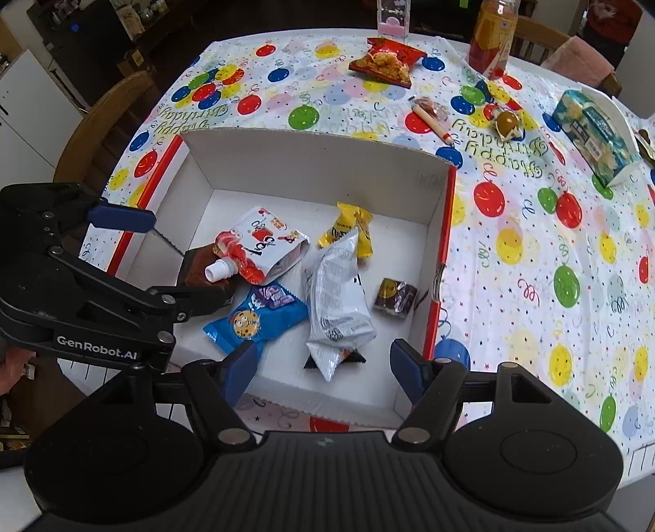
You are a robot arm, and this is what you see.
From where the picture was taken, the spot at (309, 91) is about 419 millimeters away.
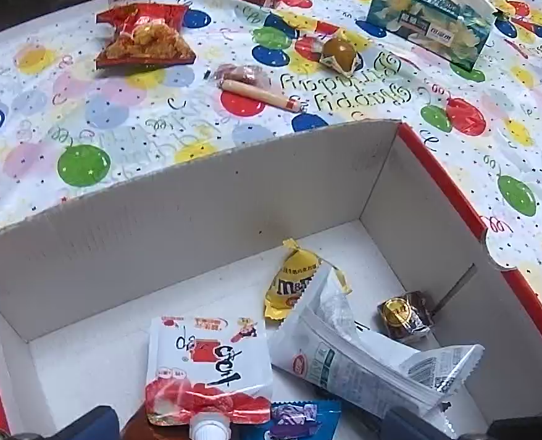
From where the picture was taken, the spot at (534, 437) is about 128 millimeters away.
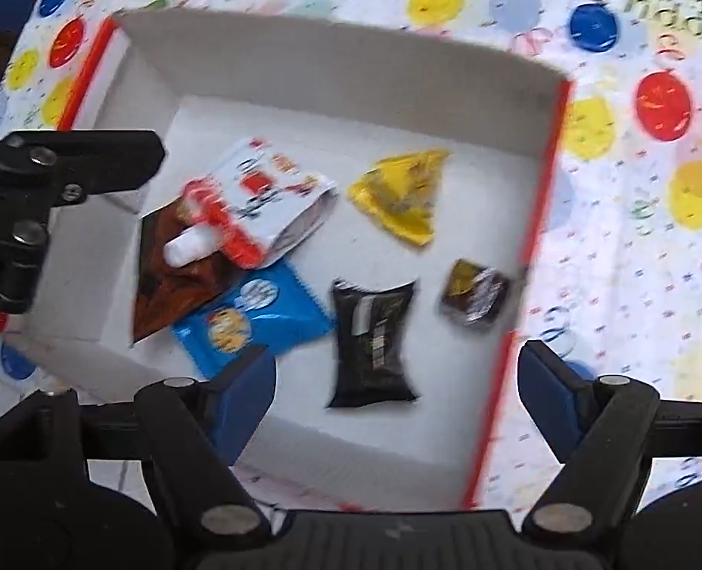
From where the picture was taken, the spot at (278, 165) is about 340 millimeters away.
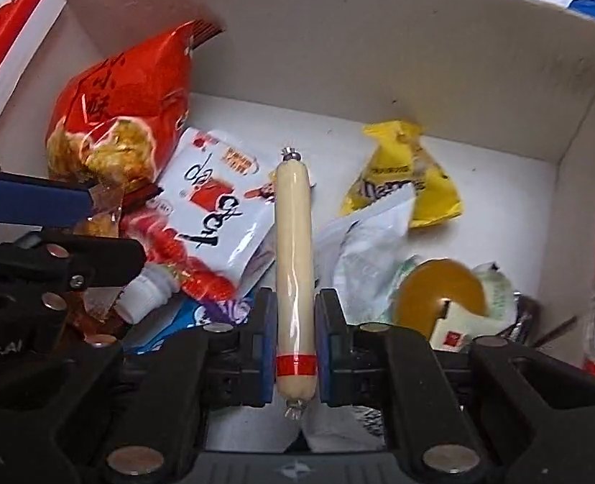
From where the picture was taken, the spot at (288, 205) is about 155 millimeters away.
